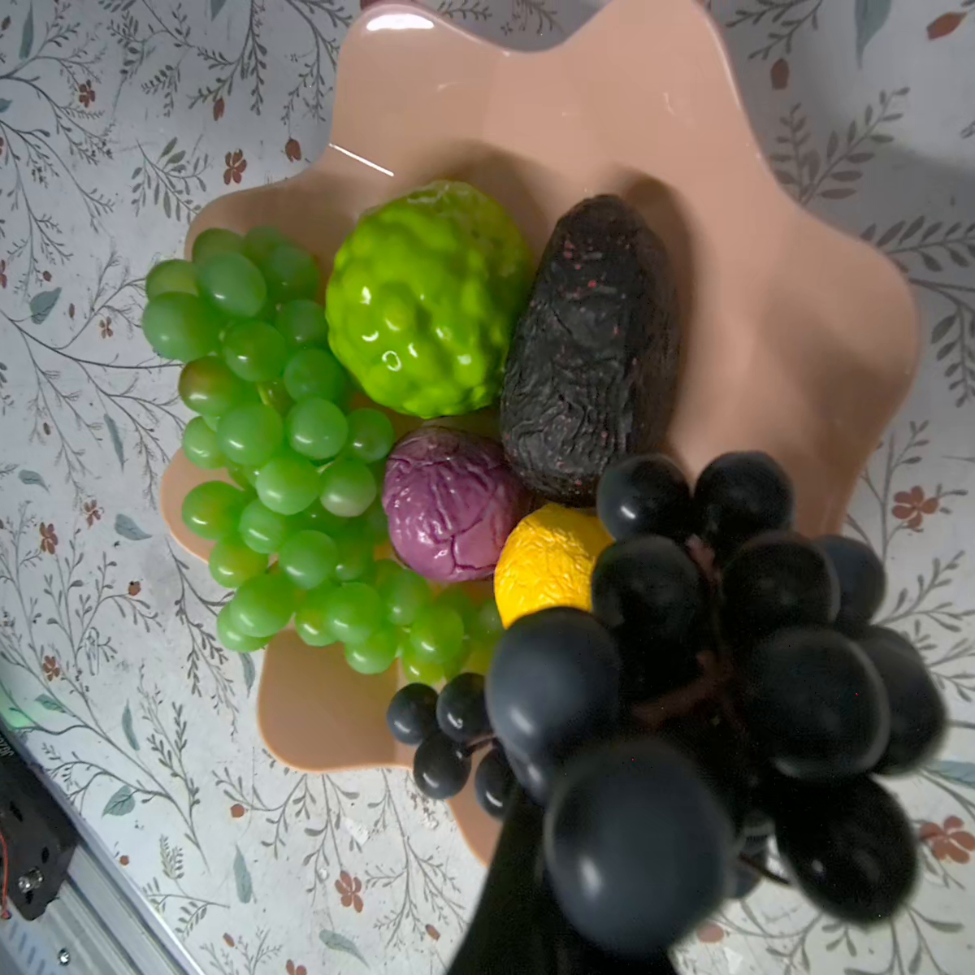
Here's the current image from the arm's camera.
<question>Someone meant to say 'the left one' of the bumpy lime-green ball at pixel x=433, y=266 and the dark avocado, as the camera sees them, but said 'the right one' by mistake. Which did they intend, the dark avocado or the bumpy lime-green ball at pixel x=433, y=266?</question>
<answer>the bumpy lime-green ball</answer>
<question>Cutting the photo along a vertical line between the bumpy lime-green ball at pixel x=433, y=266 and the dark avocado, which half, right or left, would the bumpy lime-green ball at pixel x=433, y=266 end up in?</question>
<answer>left</answer>
